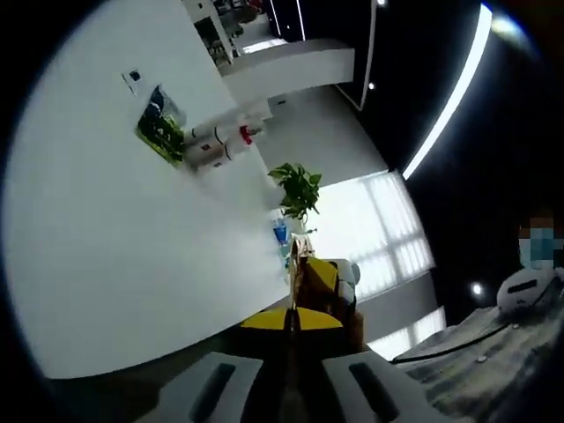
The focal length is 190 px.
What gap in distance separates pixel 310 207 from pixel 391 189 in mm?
1963

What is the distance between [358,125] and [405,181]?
1.269 meters

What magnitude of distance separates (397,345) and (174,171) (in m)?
3.052

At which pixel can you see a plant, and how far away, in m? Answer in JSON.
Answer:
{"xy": [297, 189], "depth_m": 1.124}

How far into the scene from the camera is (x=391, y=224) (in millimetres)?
2401

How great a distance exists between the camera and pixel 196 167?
0.332m

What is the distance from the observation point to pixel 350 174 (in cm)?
262.9

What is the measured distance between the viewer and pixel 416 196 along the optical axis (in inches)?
95.28

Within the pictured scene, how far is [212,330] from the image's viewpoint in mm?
233

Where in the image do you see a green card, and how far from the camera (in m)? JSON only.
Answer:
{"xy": [160, 128], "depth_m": 0.227}

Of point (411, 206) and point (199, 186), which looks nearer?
point (199, 186)

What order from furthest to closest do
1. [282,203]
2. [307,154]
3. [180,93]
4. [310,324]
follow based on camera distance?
[307,154] → [282,203] → [180,93] → [310,324]

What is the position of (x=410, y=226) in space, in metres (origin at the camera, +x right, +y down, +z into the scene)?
(1.775, 0.043, 2.350)

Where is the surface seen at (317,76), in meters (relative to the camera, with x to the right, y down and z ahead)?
(0.415, -2.223, 2.152)

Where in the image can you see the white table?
[115, 264]

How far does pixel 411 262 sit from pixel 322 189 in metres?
1.711

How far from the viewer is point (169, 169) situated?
252 mm

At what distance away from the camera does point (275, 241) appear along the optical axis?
3.299ft

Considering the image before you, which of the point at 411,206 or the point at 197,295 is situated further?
the point at 411,206

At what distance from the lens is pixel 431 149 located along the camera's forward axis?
4.943ft
